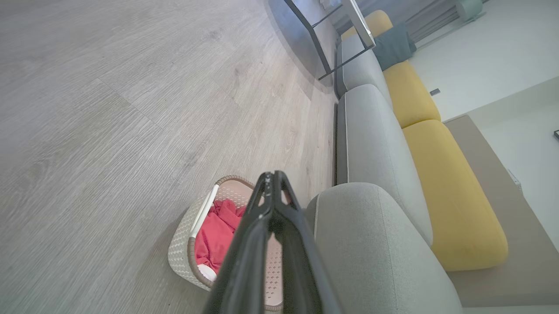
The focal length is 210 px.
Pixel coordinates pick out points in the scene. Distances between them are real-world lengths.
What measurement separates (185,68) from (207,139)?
0.850 ft

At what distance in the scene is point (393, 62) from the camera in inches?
113.16

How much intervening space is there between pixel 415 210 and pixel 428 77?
2.625 meters

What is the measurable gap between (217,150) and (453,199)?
4.960 feet

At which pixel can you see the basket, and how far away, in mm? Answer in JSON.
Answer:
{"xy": [185, 244], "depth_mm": 387}

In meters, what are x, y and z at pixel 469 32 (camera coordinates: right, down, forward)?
(2.705, -1.661, 2.889)

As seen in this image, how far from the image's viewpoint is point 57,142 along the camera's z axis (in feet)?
1.287

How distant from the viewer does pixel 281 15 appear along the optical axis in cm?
163.9

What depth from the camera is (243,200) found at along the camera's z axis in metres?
0.564

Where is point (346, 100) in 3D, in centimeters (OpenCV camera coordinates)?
(54.7, -40.1, 172.3)

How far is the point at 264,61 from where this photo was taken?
3.785 ft

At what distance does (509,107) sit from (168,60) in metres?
2.886

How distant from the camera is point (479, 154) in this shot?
1737mm

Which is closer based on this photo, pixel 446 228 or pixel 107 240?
pixel 107 240

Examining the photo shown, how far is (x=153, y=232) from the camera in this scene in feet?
1.495

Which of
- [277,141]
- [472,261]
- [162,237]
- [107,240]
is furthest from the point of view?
[472,261]

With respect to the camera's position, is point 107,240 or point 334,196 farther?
point 334,196

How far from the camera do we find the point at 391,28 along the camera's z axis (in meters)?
2.683
